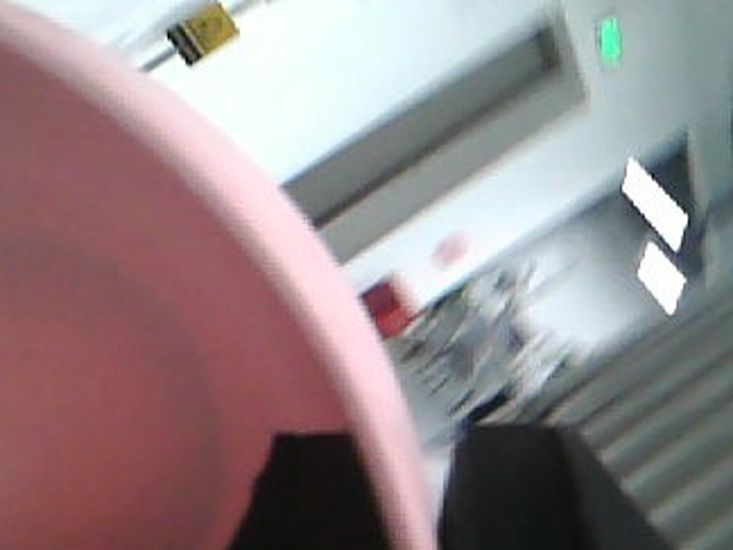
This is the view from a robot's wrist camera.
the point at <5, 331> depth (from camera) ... 15.1 cm
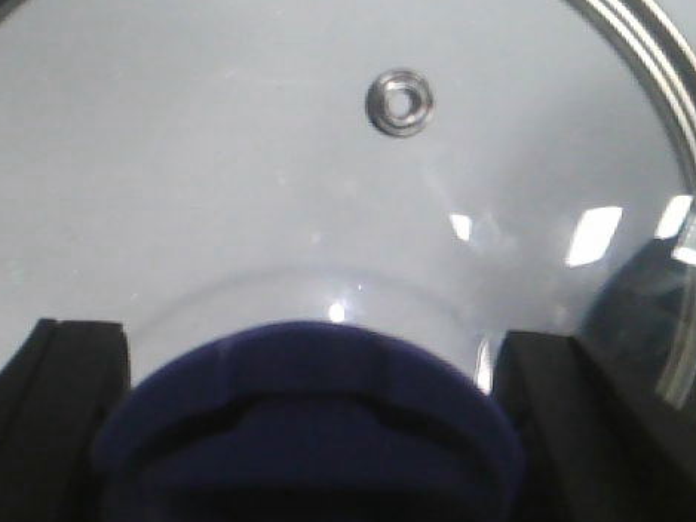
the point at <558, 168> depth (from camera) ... 28.5 cm
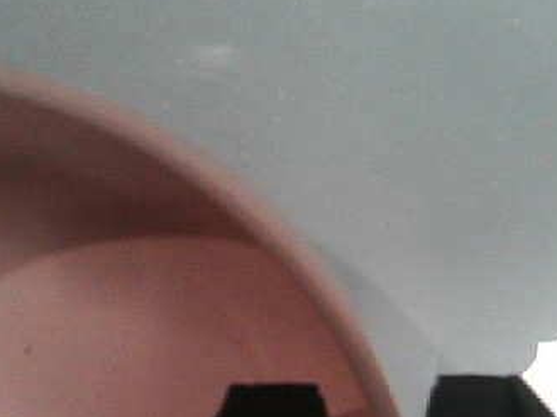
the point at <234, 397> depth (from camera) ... 10.9 cm
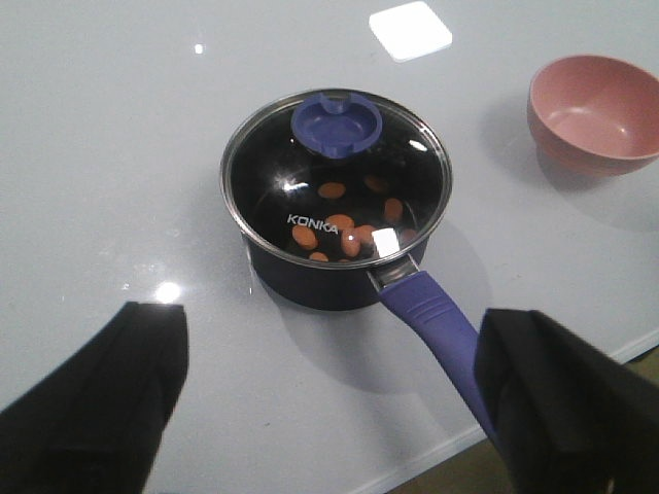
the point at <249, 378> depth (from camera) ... 38.0 cm
